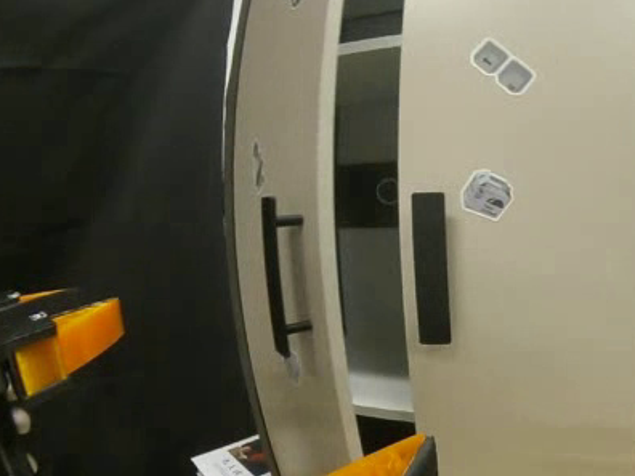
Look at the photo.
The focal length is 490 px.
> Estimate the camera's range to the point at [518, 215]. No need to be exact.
409 mm
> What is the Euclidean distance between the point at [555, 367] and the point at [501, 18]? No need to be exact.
394 mm
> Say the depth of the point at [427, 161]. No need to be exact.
443 mm
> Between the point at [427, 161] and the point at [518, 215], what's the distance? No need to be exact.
104 mm
